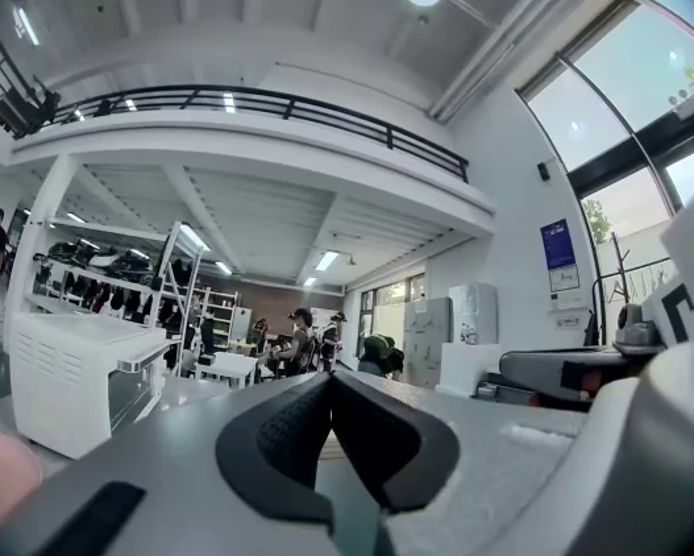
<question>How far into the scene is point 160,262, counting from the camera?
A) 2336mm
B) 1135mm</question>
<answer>B</answer>
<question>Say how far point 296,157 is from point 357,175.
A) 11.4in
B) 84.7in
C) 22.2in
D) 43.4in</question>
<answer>C</answer>
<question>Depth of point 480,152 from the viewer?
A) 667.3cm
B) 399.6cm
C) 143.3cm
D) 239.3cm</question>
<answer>D</answer>
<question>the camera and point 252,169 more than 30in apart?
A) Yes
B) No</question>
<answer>A</answer>
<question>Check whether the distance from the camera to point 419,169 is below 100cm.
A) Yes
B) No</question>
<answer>B</answer>
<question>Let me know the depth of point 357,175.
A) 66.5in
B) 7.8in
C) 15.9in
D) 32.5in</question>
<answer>A</answer>
